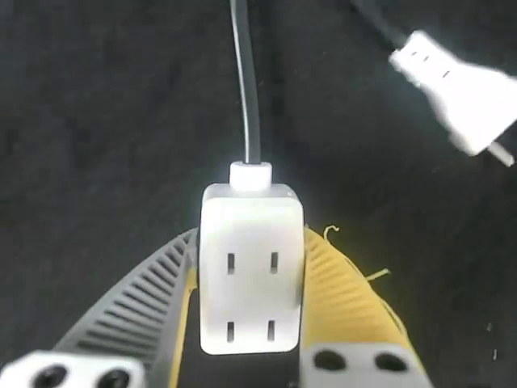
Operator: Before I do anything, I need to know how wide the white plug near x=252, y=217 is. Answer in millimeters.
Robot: 31 millimeters
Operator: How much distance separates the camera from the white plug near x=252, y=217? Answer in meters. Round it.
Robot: 0.11 meters
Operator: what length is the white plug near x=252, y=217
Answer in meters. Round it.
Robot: 0.06 meters
